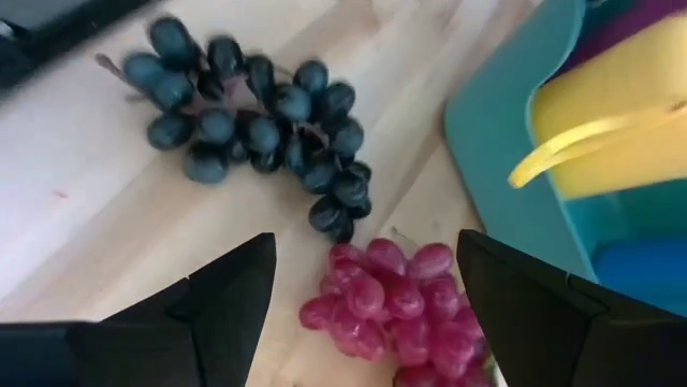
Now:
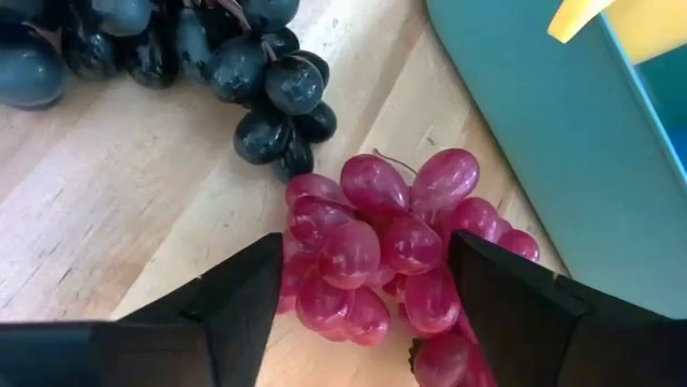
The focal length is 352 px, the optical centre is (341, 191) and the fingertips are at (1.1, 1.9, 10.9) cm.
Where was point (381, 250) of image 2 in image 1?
[385, 299]
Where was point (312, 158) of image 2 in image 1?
[353, 231]
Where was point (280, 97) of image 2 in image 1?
[342, 196]
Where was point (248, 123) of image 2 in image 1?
[320, 207]
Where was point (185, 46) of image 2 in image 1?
[289, 157]
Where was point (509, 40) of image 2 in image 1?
[495, 168]
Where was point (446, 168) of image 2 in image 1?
[430, 256]
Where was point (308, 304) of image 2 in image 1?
[335, 327]
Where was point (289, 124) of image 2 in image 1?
[343, 210]
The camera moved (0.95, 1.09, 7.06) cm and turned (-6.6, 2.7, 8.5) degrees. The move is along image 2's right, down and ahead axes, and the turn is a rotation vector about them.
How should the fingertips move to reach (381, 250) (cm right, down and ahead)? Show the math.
Same point in image 1: (385, 299)
Lens distortion: small
Without the rotation = (385, 299) rotated by (6.6, -2.7, -8.5) degrees = (379, 249)
Shift in x = 379 - 381 = -2 px, too small to triangulate
Depth ~ 9.9 cm
Right of the camera = (x - centre x) * depth / focal length = (381 - 341) * 9.9 / 352 = 1.1 cm
Down from the camera = (y - centre y) * depth / focal length = (250 - 191) * 9.9 / 352 = 1.7 cm
Offset = (right, down, depth) - fingertips = (1.1, 1.7, 9.9) - (1.1, 1.9, 10.9) = (0.0, -0.2, -1.0) cm
Between the fingers? yes
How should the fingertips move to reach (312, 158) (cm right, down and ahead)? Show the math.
Same point in image 1: (353, 231)
Lens distortion: small
Without the rotation = (353, 231) rotated by (6.6, -2.7, -8.5) degrees = (339, 189)
Shift in y = 189 - 158 = 31 px
Pixels from centre = 189 - 191 = -2 px
Depth = (focal length * move down - pixels from centre * move ahead) / shift = (352 * 1.09 - (-2) * 7.06) / 31 = (383.68 - (-14.12)) / 31 = 397.8 / 31 = 12.8 cm
Right of the camera = (x - centre x) * depth / focal length = (312 - 341) * 12.8 / 352 = -1.1 cm
Down from the camera = (y - centre y) * depth / focal length = (158 - 191) * 12.8 / 352 = -1.2 cm
Offset = (right, down, depth) - fingertips = (-1.1, -1.2, 12.8) - (1.1, 1.9, 10.9) = (-2.2, -3.1, 1.9) cm
Between the fingers? no
